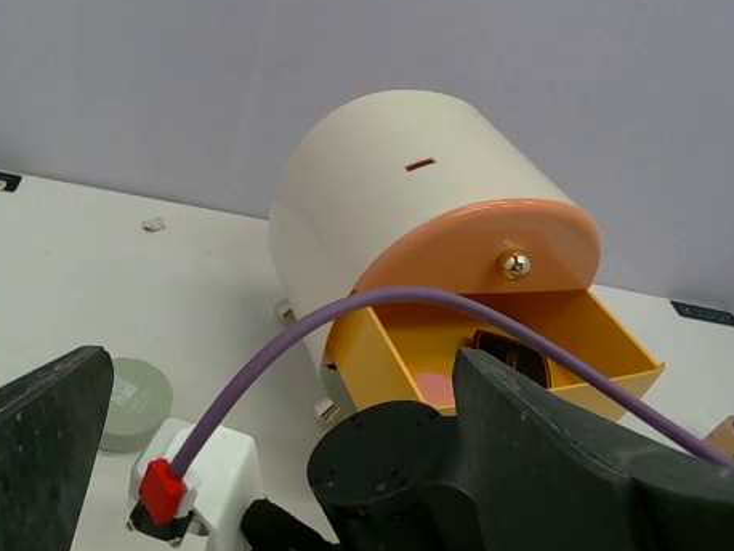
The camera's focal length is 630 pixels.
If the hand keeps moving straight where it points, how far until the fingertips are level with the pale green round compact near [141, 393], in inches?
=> approx. 6.8 in
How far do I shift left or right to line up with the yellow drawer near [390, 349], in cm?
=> right by 6.1 cm
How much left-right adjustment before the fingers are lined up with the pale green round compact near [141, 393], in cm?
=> left by 12.4 cm
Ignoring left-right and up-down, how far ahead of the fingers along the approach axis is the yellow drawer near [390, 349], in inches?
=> approx. 5.7 in
